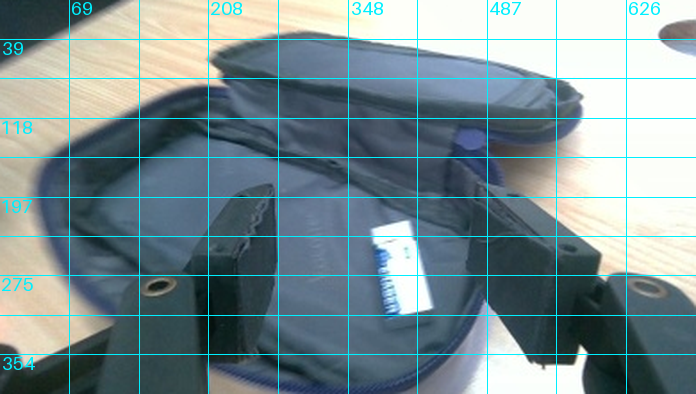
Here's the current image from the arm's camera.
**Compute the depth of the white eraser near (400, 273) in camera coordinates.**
15.6 cm

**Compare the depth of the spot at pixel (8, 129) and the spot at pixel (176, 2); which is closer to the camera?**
the spot at pixel (8, 129)

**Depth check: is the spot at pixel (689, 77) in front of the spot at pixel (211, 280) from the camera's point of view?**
no

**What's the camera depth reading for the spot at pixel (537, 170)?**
20.4 cm

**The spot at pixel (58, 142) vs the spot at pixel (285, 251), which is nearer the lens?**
the spot at pixel (285, 251)

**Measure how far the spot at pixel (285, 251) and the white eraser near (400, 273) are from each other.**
5.8 cm

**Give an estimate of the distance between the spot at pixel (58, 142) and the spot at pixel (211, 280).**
29.5 cm

